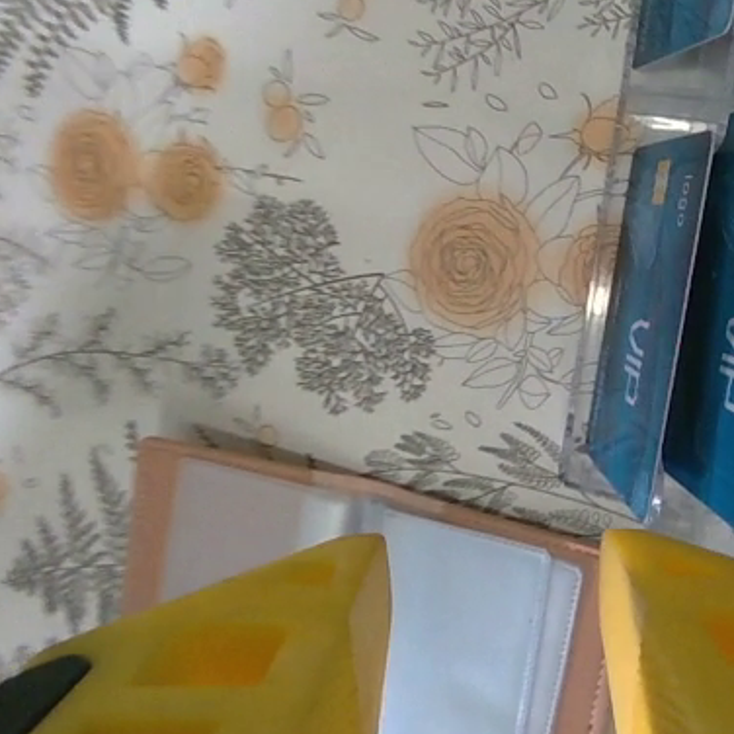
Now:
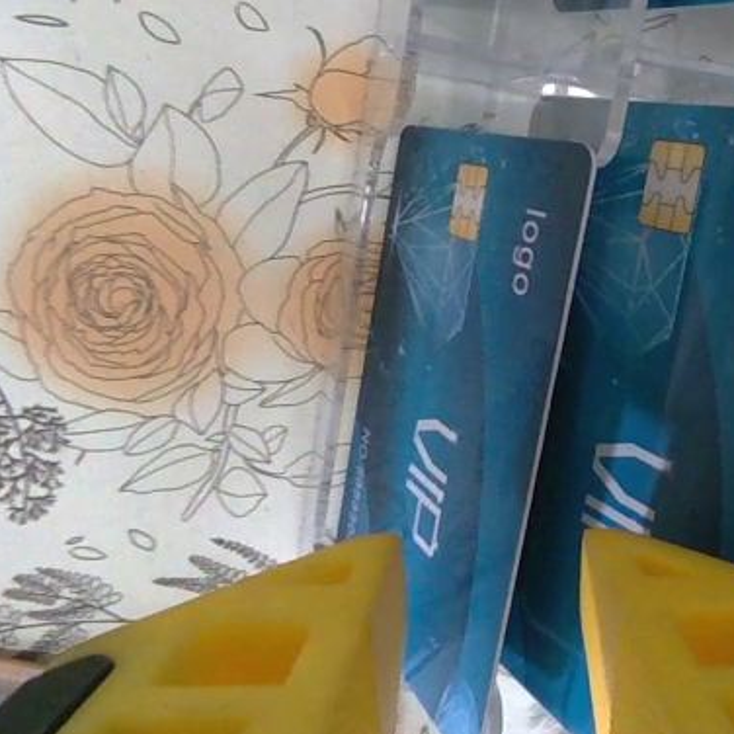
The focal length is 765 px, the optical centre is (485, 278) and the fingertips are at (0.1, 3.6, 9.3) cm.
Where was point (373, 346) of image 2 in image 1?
[613, 290]
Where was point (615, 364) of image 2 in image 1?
out of view
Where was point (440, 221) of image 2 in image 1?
[648, 199]
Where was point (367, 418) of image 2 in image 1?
[607, 338]
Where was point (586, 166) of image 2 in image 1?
[708, 151]
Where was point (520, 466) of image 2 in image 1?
[679, 326]
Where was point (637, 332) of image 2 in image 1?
out of view
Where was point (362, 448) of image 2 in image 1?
[603, 360]
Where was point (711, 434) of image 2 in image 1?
out of view
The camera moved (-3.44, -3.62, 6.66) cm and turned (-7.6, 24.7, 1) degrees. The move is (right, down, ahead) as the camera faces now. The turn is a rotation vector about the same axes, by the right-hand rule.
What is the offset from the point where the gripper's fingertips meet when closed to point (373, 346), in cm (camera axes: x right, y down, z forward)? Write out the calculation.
Same point in image 1: (613, 290)
Lens distortion: small
Without the rotation = (613, 290) rotated by (7.6, -24.7, -1) degrees = (276, 186)
Disparity in y = 186 − 346 = -160 px
Pixels from centre = 186 − 278 = -92 px
Depth = (focal length × move down − pixels from centre × move ahead) / disparity = (765 × (-3.62) − (-92) × 6.66) / (-160) = (-2769.3 − (-612.72)) / (-160) = -2156.58 / (-160) = 13.5 cm
Right of the camera = (x − centre x) × depth / focal length = (373 − 485) × 13.5 / 765 = -2.0 cm
Down from the camera = (y − centre y) × depth / focal length = (346 − 278) × 13.5 / 765 = 1.2 cm
From the fingertips = (right, down, depth) − fingertips = (-2.0, 1.2, 13.5) − (0.1, 3.6, 9.3) = (-2.1, -2.4, 4.2) cm
If I closed now, would that point be between the fingertips? no
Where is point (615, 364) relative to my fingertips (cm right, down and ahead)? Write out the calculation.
Same point in image 1: out of view, so can't triangulate
Estimated depth ≈ 9.7 cm
Right of the camera = (x − centre x) × depth / focal length = (615 − 485) × 9.7 / 765 = 1.6 cm
Down from the camera = (y − centre y) × depth / focal length = (364 − 278) × 9.7 / 765 = 1.1 cm
From the fingertips = (right, down, depth) − fingertips = (1.6, 1.1, 9.7) − (0.1, 3.6, 9.3) = (1.5, -2.5, 0.4) cm
If I closed now, would that point be between the fingertips? no
